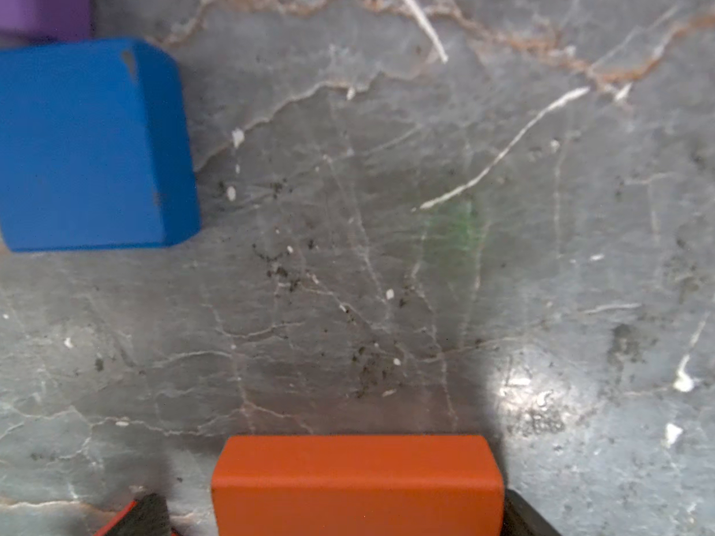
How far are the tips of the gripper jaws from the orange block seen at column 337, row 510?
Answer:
0.7 inches.
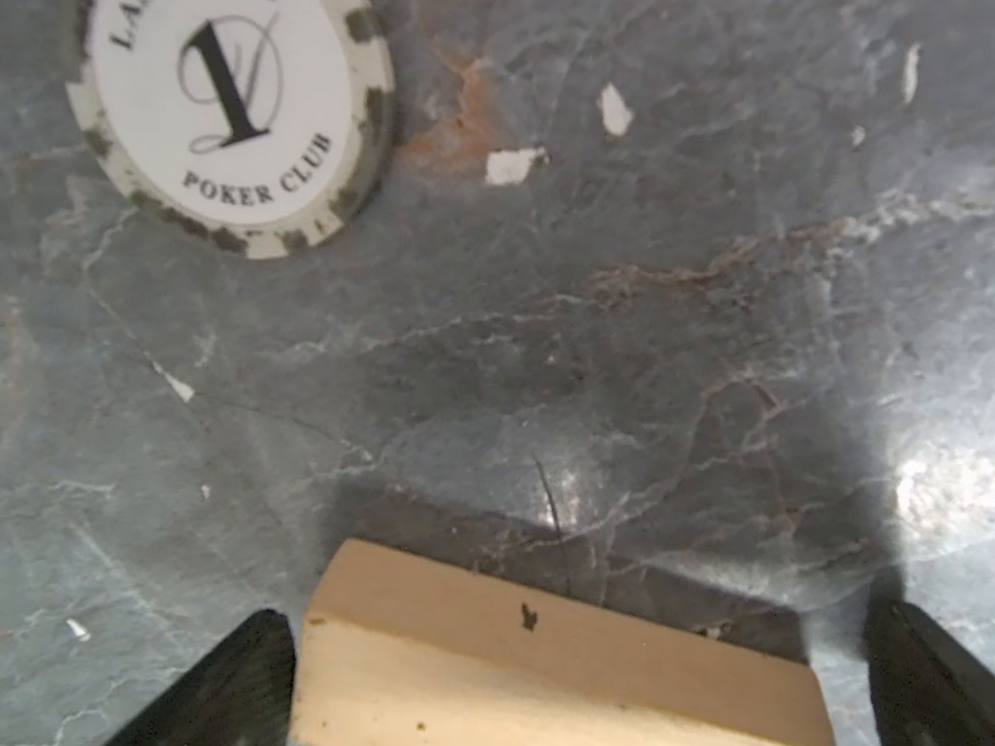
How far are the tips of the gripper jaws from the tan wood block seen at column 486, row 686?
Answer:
0.5 inches.
